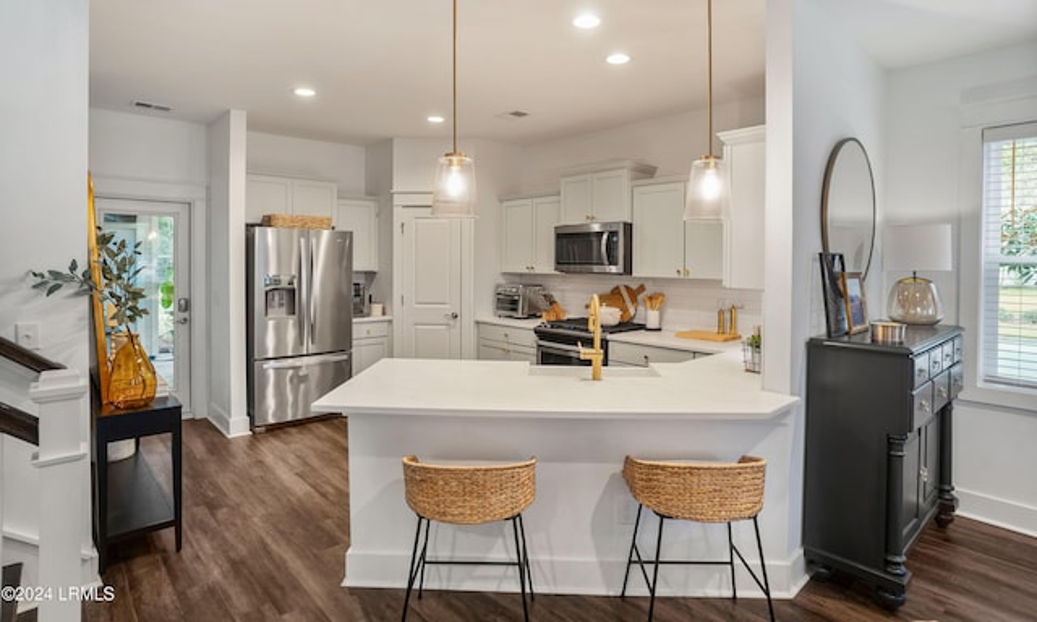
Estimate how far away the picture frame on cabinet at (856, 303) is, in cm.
307.8
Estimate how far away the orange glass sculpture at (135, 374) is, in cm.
287.9
